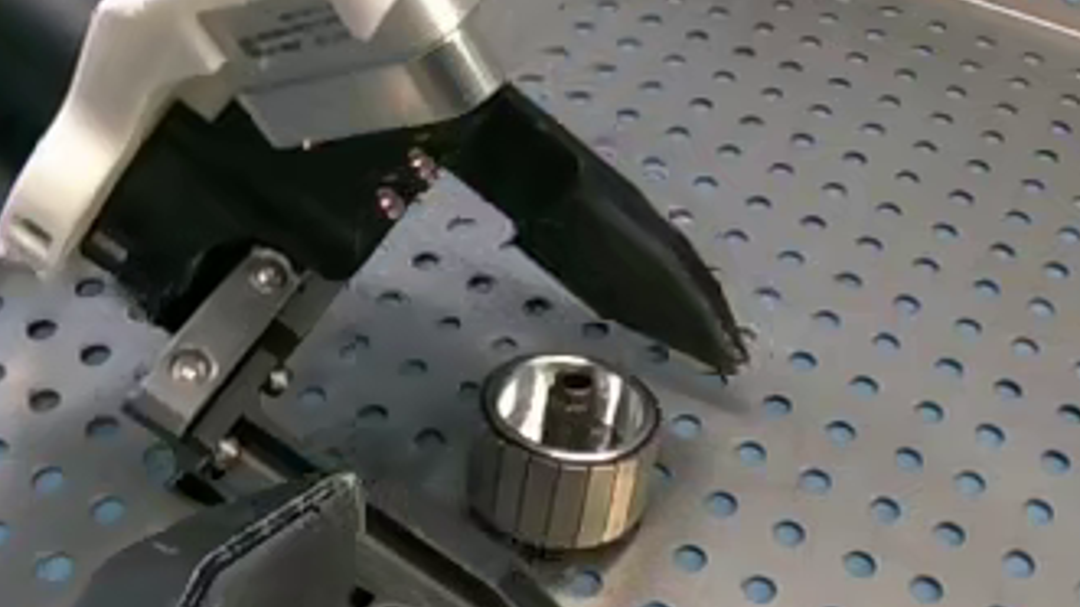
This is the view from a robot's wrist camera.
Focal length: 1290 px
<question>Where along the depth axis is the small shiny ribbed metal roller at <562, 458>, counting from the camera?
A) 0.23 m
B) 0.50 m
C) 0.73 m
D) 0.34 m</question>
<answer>A</answer>
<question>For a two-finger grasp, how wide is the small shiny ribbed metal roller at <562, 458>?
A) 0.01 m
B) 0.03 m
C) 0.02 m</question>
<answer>B</answer>
